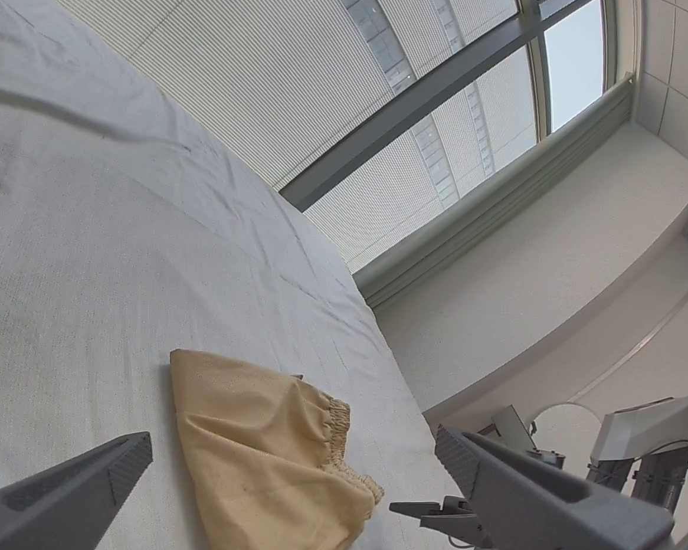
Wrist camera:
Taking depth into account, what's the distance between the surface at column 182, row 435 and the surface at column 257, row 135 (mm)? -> About 1235 millimetres.
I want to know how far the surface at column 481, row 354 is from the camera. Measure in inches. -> The camera is 73.7 inches from the surface at column 481, row 354.
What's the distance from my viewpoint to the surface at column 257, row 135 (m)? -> I'd estimate 1.185 metres.
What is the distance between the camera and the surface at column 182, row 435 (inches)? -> Depth: 8.3 inches.
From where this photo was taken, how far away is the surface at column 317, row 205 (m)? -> Depth: 1.508 metres.
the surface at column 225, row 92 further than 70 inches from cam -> no
